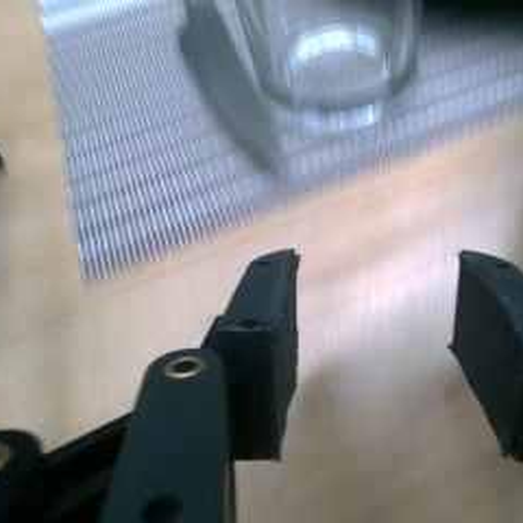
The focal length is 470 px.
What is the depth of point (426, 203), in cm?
14.3
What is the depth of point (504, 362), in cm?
7.3
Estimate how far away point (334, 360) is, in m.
0.119
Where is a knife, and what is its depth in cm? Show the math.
Pixel: (223, 81)
Endpoints: (207, 98), (247, 77)
Apparent span = √((247 - 207)² + (98 - 77)²) = 45 px
Real span ≈ 1.8 cm
Distance = focal length × real span / apparent span = 470 × 1.8 / 45 = 18.8 cm
